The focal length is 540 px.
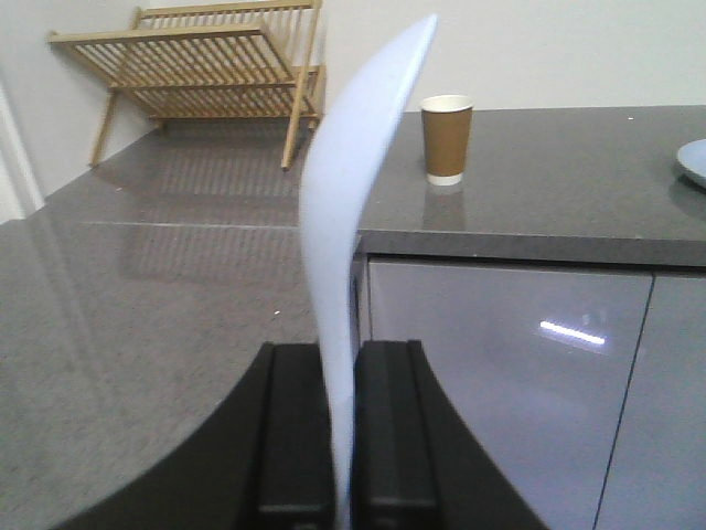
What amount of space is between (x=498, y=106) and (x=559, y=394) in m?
0.69

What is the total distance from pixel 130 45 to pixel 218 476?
109.0 centimetres

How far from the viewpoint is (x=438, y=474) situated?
0.257 ft

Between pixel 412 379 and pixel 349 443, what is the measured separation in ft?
0.06

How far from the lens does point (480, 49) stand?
4.068 ft

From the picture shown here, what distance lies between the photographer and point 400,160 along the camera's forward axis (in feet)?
3.45

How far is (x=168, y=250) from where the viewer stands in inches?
32.55

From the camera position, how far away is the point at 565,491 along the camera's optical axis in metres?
1.00

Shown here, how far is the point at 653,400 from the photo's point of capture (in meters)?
0.86

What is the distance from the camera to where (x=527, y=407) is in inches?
36.29

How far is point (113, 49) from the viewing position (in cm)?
104.5

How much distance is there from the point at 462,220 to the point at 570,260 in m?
0.16

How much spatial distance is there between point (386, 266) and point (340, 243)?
2.461 feet

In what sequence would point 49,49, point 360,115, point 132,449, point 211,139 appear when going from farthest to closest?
point 211,139, point 49,49, point 132,449, point 360,115

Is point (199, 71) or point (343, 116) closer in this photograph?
point (343, 116)

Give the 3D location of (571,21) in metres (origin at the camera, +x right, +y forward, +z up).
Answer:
(0.492, 1.174, 0.471)

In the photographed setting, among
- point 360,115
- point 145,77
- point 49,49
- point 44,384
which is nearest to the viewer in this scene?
point 360,115

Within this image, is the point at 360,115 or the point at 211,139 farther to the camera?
the point at 211,139

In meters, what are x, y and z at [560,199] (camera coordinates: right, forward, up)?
(0.341, 0.852, 0.067)

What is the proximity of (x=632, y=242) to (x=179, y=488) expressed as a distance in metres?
0.79

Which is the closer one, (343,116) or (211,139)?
(343,116)

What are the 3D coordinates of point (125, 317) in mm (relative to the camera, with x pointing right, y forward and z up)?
(-267, 679, -93)

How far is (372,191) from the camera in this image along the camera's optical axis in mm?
930
